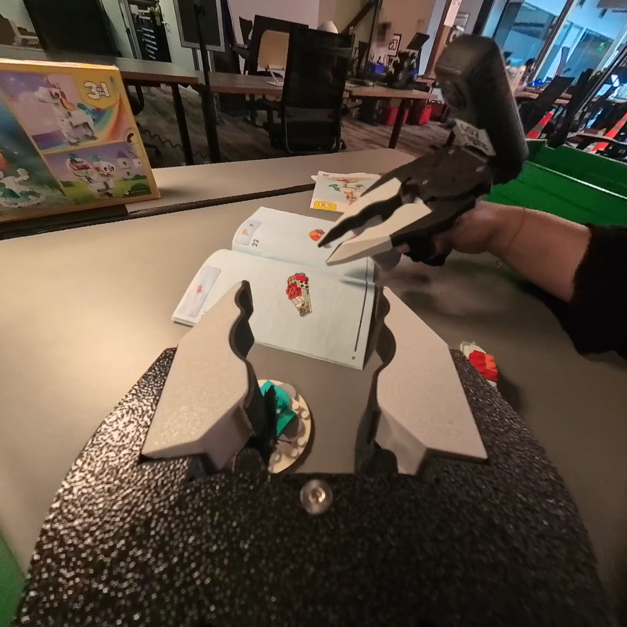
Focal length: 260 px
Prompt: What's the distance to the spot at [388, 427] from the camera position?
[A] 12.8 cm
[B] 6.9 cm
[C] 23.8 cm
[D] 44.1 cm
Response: [B]

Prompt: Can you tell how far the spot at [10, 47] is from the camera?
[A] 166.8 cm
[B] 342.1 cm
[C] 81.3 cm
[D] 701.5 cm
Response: [A]

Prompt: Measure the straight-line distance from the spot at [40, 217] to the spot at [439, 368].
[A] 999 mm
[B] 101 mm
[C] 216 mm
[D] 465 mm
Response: [D]

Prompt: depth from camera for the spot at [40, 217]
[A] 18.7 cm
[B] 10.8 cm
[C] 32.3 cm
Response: [C]

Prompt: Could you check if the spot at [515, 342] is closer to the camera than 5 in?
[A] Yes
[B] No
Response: [B]

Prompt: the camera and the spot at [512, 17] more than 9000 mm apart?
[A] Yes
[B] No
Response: [B]

